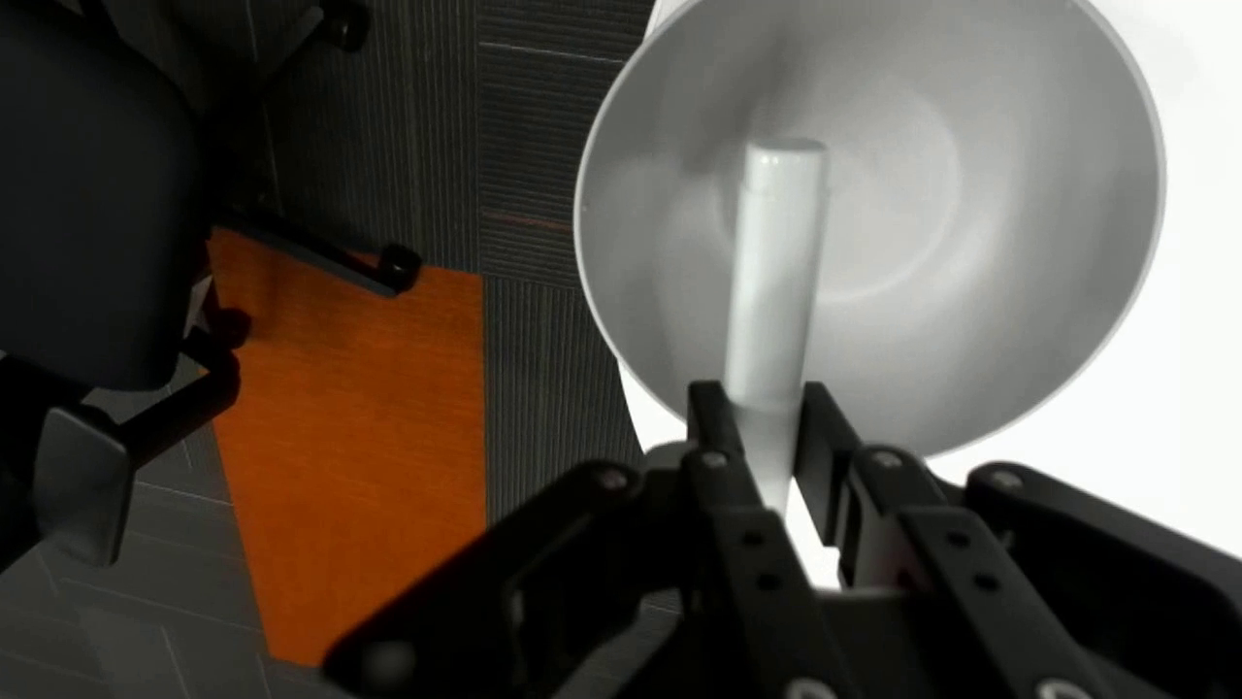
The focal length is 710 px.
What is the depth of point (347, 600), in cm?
161.4
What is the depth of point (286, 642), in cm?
174.8
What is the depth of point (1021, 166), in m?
0.24
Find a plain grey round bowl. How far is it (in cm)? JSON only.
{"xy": [1019, 320], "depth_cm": 24.5}
